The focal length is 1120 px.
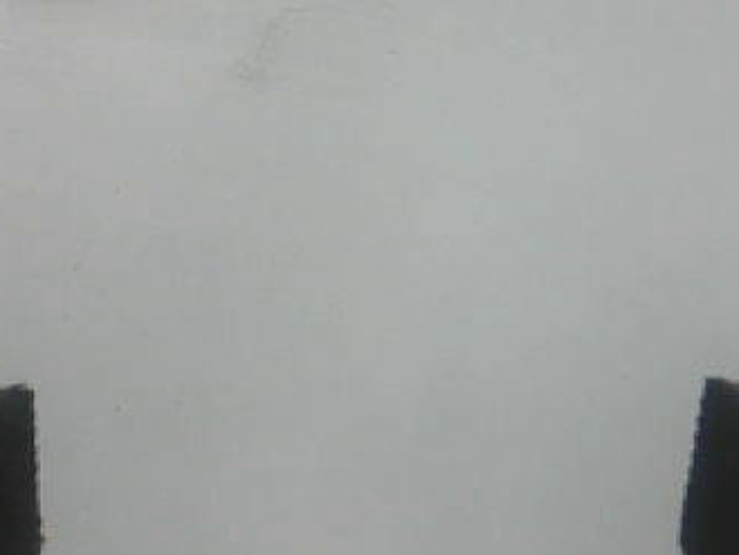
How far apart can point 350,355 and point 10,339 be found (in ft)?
0.381

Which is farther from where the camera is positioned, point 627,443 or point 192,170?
point 192,170

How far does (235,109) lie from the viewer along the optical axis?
46.5cm

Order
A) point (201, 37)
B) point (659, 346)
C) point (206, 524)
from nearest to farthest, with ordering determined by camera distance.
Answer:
point (206, 524)
point (659, 346)
point (201, 37)

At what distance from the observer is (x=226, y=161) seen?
1.465ft

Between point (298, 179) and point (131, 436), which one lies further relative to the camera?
point (298, 179)

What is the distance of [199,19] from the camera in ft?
1.632

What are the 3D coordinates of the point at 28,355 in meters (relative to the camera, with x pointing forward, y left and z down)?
(0.385, 0.115, 0.026)

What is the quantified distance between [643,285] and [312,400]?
0.444 feet

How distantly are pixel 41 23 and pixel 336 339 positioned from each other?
0.681 feet

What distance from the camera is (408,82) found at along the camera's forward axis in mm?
484

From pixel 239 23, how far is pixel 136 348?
0.176 metres

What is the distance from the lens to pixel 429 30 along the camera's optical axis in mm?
507

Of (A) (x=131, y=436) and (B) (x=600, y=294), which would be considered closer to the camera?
(A) (x=131, y=436)

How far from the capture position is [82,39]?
19.05 inches

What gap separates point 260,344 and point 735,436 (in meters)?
0.295

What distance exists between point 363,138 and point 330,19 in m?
0.076

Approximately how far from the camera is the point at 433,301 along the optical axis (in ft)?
1.357

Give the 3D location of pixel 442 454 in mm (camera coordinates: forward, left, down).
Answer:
(376, -24, 57)

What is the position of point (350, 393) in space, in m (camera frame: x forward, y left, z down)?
(0.387, 0.007, 0.039)

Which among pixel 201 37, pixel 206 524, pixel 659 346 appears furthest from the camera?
pixel 201 37

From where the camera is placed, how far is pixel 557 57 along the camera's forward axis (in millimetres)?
504

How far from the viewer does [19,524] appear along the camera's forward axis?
114mm
